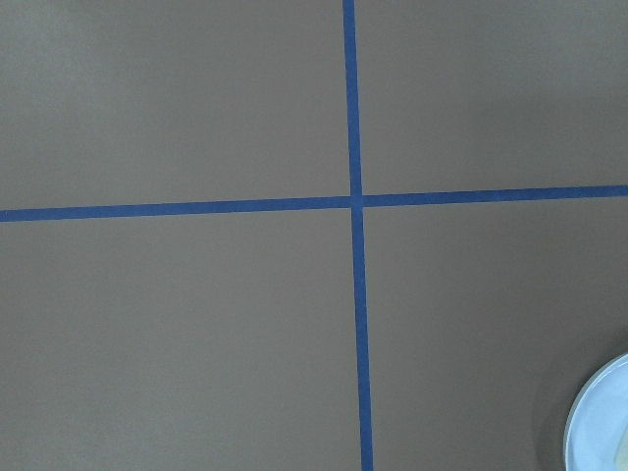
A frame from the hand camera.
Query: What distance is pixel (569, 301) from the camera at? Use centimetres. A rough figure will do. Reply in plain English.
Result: Along the camera's viewing axis, pixel (569, 301) is 39 centimetres out.
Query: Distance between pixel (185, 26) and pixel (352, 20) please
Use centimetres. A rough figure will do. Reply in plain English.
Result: Pixel (352, 20) lies at a distance from pixel (185, 26) of about 14 centimetres.
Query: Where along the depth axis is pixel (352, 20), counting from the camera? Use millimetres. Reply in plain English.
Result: Pixel (352, 20) lies at roughly 393 millimetres from the camera.
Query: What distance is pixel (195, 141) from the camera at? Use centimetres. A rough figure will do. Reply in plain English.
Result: Looking through the camera, pixel (195, 141) is about 39 centimetres away.
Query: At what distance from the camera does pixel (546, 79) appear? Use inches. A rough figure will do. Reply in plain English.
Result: Pixel (546, 79) sits 15 inches from the camera.
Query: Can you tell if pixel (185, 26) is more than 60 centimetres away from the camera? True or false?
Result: false
